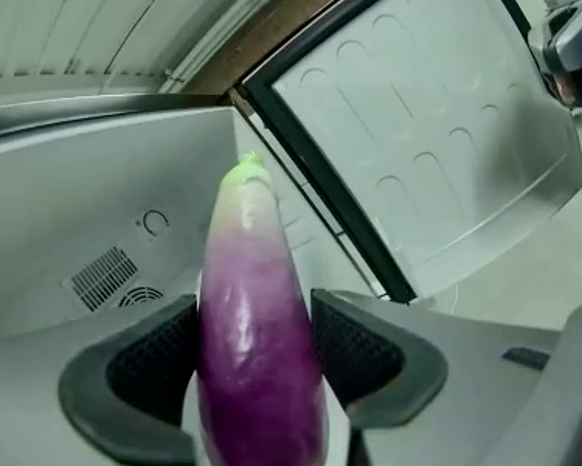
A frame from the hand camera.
[request] Tell me if the eggplant seen at (x=256, y=368) is nearer to the camera than 15 centimeters. Write 1 for yes and 0 for no.
[reply] 1
[request] Give the depth of the spot at pixel (x=410, y=166) relative to the camera.
[reply] 30.5 centimeters
[request] Find which of the spot at pixel (x=283, y=165) and the spot at pixel (x=126, y=148) lies farther from the camera.
[reply] The spot at pixel (x=283, y=165)
[request] How far back from the lens is the spot at pixel (x=427, y=274)?
[reply] 35.2 centimeters
[request] Which of the spot at pixel (x=188, y=125) and the spot at pixel (x=391, y=171) is the camera farther from?
[reply] The spot at pixel (x=391, y=171)
[request] Compute the depth of the spot at pixel (x=447, y=72) in camera coordinates.
[reply] 23.6 centimeters
[request] Kindly provide the distance between the spot at pixel (x=126, y=148) and the eggplant seen at (x=256, y=368).
[reply] 18.2 centimeters
